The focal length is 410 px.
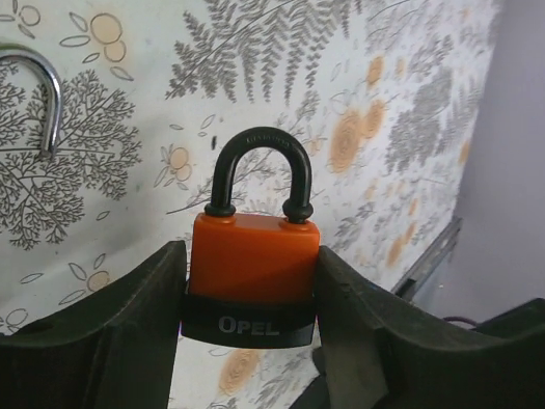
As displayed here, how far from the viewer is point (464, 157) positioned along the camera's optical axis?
59.9cm

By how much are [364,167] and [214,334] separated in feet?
0.775

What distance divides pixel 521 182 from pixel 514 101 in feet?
0.400

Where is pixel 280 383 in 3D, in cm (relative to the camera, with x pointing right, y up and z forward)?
(0.7, -14.8, 33.8)

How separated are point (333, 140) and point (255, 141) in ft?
0.519

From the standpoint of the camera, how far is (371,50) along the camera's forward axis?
0.923 ft

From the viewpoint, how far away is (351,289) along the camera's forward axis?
100 millimetres

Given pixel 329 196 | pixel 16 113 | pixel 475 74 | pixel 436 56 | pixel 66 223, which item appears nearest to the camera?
pixel 16 113

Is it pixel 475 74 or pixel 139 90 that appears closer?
pixel 139 90

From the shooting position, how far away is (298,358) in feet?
1.145

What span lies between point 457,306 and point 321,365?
0.490 meters

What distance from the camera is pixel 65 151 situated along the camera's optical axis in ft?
0.443

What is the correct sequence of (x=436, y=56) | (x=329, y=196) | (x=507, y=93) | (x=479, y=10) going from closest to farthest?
1. (x=329, y=196)
2. (x=436, y=56)
3. (x=479, y=10)
4. (x=507, y=93)

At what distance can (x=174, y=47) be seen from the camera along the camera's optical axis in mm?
156

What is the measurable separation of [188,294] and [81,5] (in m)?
0.098

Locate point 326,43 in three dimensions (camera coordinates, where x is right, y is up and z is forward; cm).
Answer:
(3.1, 9.4, 23.7)

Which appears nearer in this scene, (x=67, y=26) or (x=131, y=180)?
(x=67, y=26)

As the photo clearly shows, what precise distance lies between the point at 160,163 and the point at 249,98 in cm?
5.9

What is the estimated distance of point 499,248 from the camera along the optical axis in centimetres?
68.0

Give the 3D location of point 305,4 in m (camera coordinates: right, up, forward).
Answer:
(0.017, 0.104, 0.211)

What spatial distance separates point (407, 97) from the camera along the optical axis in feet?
1.178

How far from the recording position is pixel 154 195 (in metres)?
0.171

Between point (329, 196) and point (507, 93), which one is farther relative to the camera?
point (507, 93)
